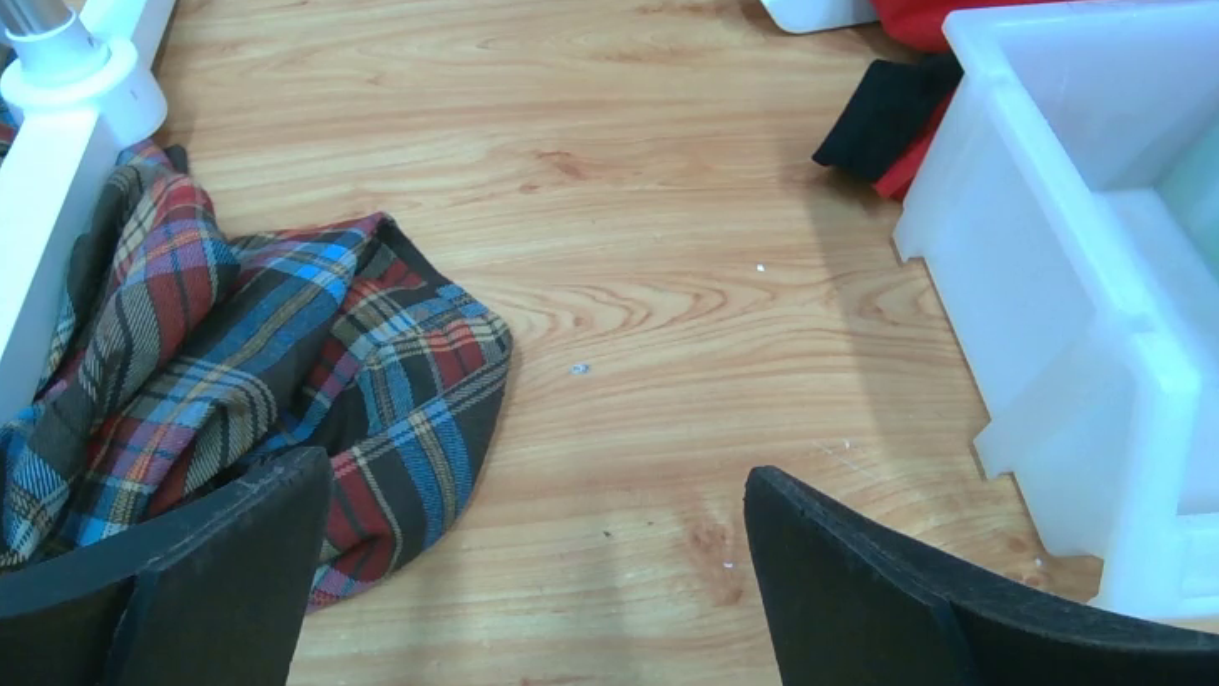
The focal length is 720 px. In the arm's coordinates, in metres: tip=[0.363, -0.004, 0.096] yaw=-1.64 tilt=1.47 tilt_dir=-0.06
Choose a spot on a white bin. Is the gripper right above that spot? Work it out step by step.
White bin: pixel (1067, 223)
Going straight down, the gripper lands at: (563, 602)
Offset right in the picture ≈ 0.134 m
Offset up in the picture ≈ 0.071 m
Picture right, in the arm's axes = (cos(yaw), sin(yaw)) = (cos(-1.64), sin(-1.64)) = (-0.069, -0.998)
Picture up, in the arm's axes = (-sin(yaw), cos(yaw)) = (0.998, -0.069)
Move = offset right · picture right + offset up · picture up = 0.134 · (-0.069, -0.998) + 0.071 · (0.998, -0.069) = (0.062, -0.139) m
Goal = tip + move = (0.363, -0.004) + (0.062, -0.139) = (0.425, -0.143) m
Distance to move = √(0.062² + (-0.139)²) = 0.152 m
Lined up (within 0.02 m)? 0.152 ≥ 0.02, so no
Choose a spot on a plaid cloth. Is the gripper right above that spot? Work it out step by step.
Plaid cloth: pixel (255, 345)
Going straight down, the gripper lands at: (563, 602)
Offset right in the picture ≈ -0.087 m
Offset up in the picture ≈ 0.059 m
Picture right, in the arm's axes = (cos(yaw), sin(yaw)) = (cos(-1.64), sin(-1.64)) = (-0.069, -0.998)
Picture up, in the arm's axes = (-sin(yaw), cos(yaw)) = (0.998, -0.069)
Move = offset right · picture right + offset up · picture up = -0.087 · (-0.069, -0.998) + 0.059 · (0.998, -0.069) = (0.065, 0.083) m
Goal = tip + move = (0.363, -0.004) + (0.065, 0.083) = (0.428, 0.079) m
Distance to move = √(0.065² + 0.083²) = 0.105 m
Lined up (within 0.02 m)? 0.105 ≥ 0.02, so no
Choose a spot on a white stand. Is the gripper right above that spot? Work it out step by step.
White stand: pixel (82, 94)
Going straight down, the gripper lands at: (563, 602)
Offset right in the picture ≈ -0.191 m
Offset up in the picture ≈ 0.188 m
Picture right, in the arm's axes = (cos(yaw), sin(yaw)) = (cos(-1.64), sin(-1.64)) = (-0.069, -0.998)
Picture up, in the arm's axes = (-sin(yaw), cos(yaw)) = (0.998, -0.069)
Move = offset right · picture right + offset up · picture up = -0.191 · (-0.069, -0.998) + 0.188 · (0.998, -0.069) = (0.201, 0.178) m
Goal = tip + move = (0.363, -0.004) + (0.201, 0.178) = (0.564, 0.174) m
Distance to move = √(0.201² + 0.178²) = 0.268 m
Lined up (within 0.02 m)? 0.268 ≥ 0.02, so no
